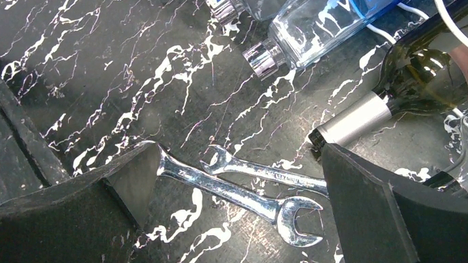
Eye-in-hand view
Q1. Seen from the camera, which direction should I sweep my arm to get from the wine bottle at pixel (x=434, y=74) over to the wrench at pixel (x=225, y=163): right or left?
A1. left

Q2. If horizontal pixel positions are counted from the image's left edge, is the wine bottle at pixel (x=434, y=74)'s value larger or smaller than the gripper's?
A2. larger

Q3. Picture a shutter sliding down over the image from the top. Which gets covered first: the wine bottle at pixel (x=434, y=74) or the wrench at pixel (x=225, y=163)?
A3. the wine bottle

